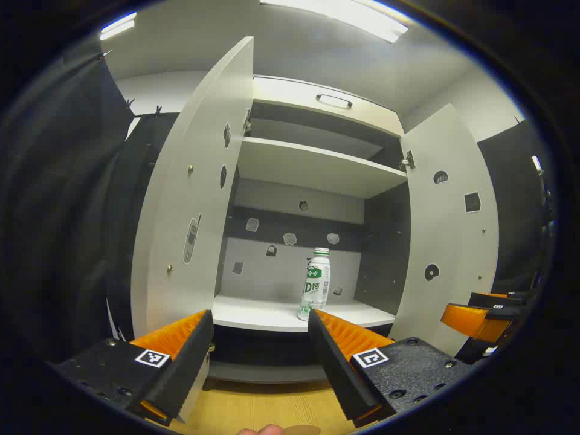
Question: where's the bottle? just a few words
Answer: on a shelf in the cabinet

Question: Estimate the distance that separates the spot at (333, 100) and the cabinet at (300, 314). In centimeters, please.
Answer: 67.6 centimeters

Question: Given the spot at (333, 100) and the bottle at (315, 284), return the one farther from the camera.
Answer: the spot at (333, 100)

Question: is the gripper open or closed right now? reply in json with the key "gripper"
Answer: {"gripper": "open"}

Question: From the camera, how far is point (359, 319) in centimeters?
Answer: 41.2 centimeters

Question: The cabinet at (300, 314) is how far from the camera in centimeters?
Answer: 40.4 centimeters

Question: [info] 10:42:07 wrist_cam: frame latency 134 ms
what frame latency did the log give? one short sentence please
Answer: the log gave a frame latency of 134 ms.

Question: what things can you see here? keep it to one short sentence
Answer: there's a cabinet with its doors swung out, a bottle, gripper fingers with orange parts, dark curtains and ceiling lights.

